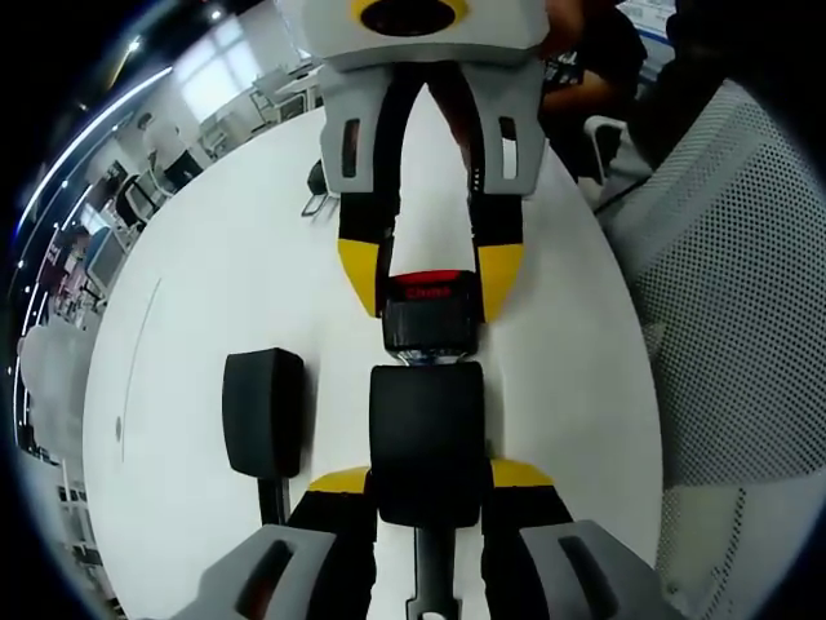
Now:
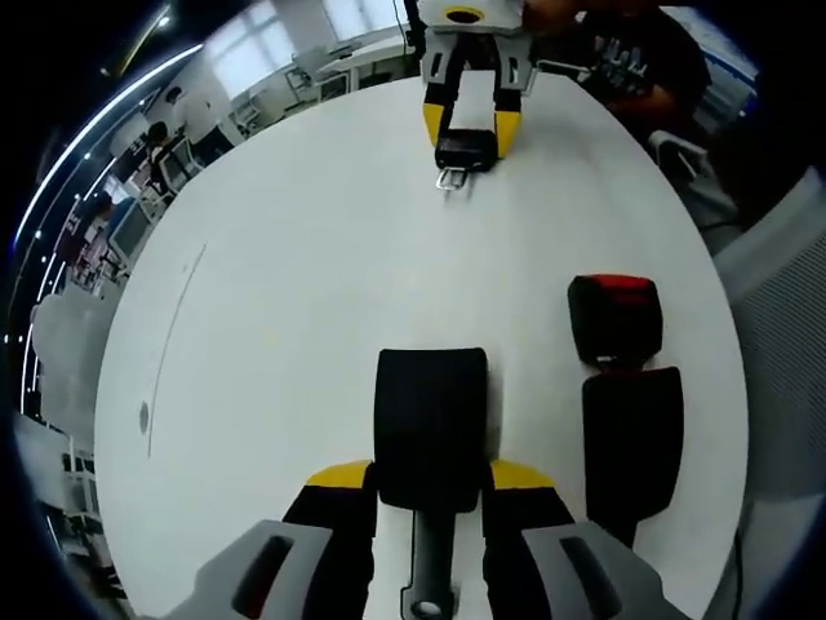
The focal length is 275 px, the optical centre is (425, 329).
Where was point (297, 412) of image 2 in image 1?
[200, 400]
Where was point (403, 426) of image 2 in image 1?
[231, 397]
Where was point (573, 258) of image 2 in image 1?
[403, 252]
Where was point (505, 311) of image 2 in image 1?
[329, 308]
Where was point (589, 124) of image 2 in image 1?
hidden
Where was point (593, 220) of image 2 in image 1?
[437, 211]
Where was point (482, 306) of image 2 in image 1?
[313, 306]
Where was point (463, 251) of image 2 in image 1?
[311, 262]
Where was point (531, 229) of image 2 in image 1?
hidden
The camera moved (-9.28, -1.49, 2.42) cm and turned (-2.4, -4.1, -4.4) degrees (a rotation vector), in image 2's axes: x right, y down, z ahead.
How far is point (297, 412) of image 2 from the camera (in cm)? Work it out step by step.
In image 1: (200, 400)
Lens distortion: too large to triangulate
Depth by eye ≈ 15.0 cm
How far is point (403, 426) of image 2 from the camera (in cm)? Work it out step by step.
In image 1: (231, 397)
Lens distortion: too large to triangulate
Depth by eye ≈ 10.7 cm
